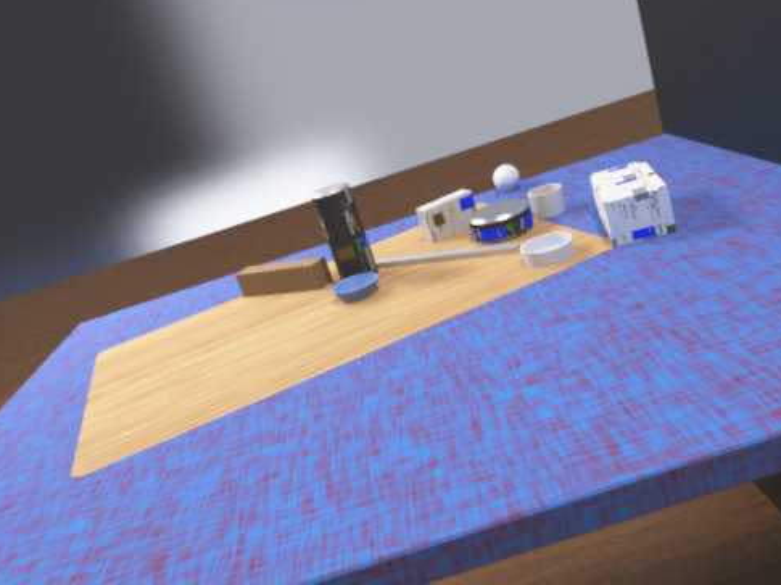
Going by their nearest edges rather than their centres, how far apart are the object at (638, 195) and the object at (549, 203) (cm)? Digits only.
6.4

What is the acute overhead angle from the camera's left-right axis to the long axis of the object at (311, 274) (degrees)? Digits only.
30

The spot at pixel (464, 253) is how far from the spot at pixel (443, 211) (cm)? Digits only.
13.1

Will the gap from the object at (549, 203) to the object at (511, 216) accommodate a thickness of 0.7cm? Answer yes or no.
Yes.

